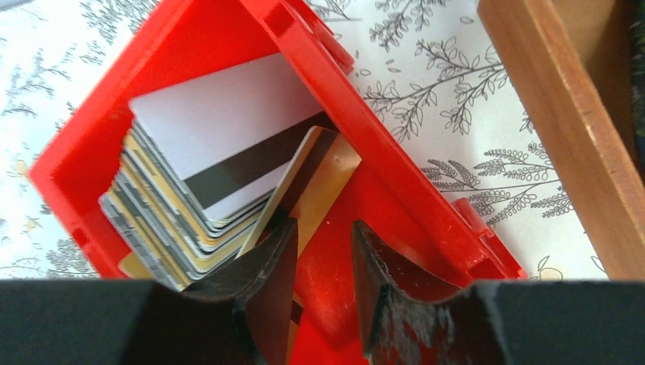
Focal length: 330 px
Q: Please verify whether the lens is less than 8.6 centimeters from the point at (234, 68). Write 1 for yes and 0 for no.
A: 0
Q: Please compute the straight-line distance between the point at (234, 68) and the point at (493, 166). Give it in centimeters. Tell me briefly.
A: approx 12.3 centimeters
Q: what depth is the point at (493, 166) at
Give it in centimeters. Tell me briefly.
A: 15.3 centimeters.
Q: Kindly provide the distance between the point at (42, 36) and the point at (395, 181). Give it in centimeters. Tell me briefly.
A: Close to 26.1 centimeters.
